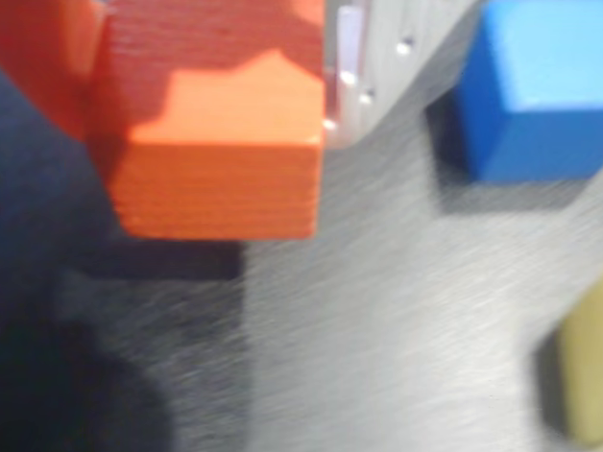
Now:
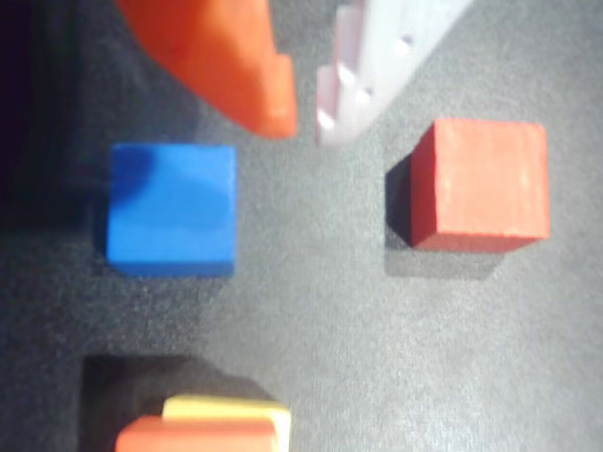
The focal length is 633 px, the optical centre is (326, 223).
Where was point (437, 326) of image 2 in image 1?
out of view
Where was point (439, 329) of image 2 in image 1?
out of view
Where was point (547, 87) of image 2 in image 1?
out of view
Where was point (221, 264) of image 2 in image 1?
[591, 122]
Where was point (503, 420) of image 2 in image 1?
out of view
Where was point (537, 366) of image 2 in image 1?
out of view
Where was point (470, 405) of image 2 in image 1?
out of view
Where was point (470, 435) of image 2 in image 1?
out of view
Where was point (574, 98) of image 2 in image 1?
out of view
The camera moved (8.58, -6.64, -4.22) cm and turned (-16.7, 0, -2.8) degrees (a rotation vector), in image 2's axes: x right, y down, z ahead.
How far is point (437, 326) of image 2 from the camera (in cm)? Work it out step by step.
Same point in image 1: out of view, so can't triangulate
Depth ≈ 18.8 cm
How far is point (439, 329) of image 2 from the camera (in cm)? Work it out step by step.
Same point in image 1: out of view, so can't triangulate
Depth ≈ 18.8 cm
